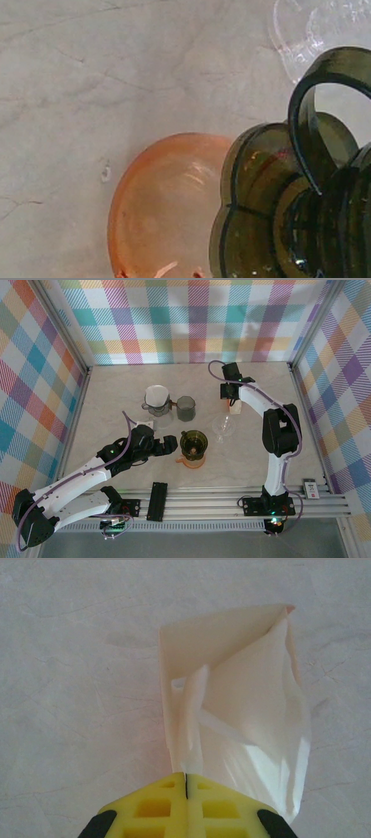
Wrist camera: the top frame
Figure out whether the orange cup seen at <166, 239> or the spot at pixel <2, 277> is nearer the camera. spot at pixel <2, 277>
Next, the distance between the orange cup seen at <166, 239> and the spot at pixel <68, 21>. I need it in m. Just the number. 0.127
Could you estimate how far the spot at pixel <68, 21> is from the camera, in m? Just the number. 0.252
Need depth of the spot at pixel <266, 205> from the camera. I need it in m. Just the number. 0.188
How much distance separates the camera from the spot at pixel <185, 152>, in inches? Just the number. 10.8
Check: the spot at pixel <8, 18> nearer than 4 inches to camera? no
